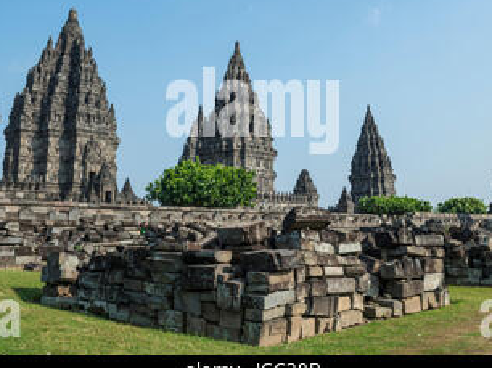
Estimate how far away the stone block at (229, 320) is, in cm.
687.7
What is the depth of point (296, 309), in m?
7.215
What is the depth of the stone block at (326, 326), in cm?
773.6
